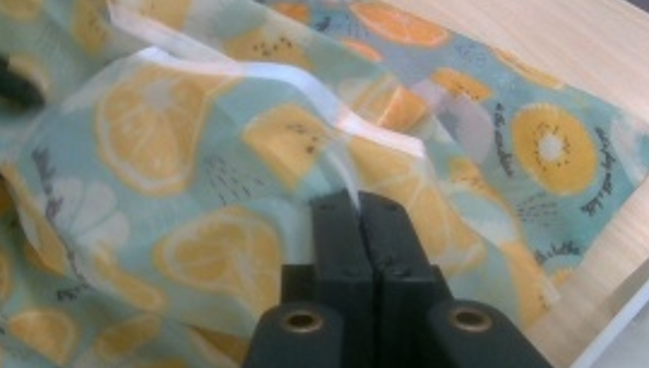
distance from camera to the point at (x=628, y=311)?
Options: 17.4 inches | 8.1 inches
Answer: 8.1 inches
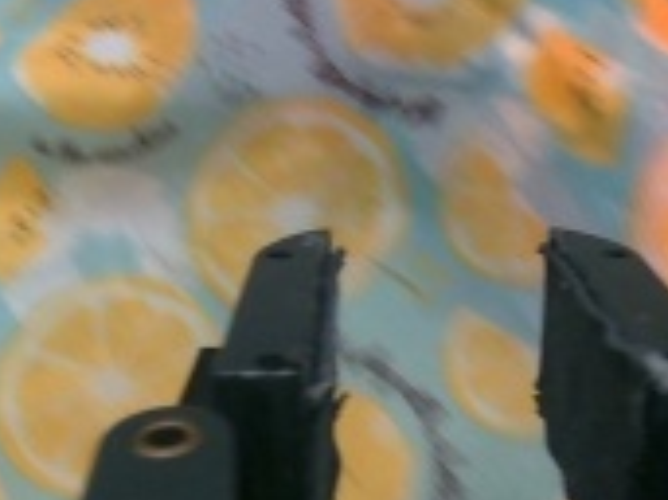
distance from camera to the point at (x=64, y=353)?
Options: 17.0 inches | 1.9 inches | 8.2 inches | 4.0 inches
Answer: 8.2 inches
